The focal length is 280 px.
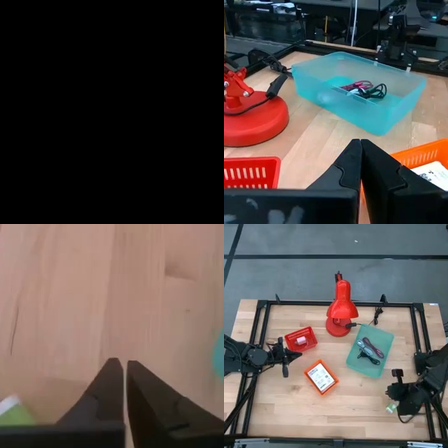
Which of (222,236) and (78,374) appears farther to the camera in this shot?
(222,236)

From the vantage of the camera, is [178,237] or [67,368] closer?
[67,368]

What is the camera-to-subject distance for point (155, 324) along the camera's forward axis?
0.227 m

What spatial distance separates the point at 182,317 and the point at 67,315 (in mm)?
94

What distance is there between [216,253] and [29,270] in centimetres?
16.2

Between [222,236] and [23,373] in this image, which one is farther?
[222,236]

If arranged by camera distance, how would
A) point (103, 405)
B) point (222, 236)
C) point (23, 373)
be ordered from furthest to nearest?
point (222, 236) > point (23, 373) > point (103, 405)

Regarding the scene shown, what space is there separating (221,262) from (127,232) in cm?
8.7

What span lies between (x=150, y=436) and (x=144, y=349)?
151mm

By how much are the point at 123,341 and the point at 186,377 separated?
5.8 centimetres

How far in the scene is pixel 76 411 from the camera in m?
0.064

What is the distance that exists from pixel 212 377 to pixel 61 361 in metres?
0.121

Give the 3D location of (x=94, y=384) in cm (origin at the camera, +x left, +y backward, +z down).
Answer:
(0.5, -8.0, 1.4)

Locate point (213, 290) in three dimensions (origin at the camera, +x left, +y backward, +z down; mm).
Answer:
(-86, -240, -39)

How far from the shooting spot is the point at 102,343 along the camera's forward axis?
217 millimetres

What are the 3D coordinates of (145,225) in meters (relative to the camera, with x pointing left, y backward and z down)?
(-0.029, -0.241, -0.097)

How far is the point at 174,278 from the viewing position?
23.6cm

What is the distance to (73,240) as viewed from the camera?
0.228 m

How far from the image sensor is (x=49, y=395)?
0.204 m

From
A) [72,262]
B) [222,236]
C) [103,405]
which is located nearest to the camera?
[103,405]

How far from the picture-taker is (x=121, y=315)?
223mm

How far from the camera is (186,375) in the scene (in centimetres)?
22.3

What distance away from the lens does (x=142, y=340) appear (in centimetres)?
22.3
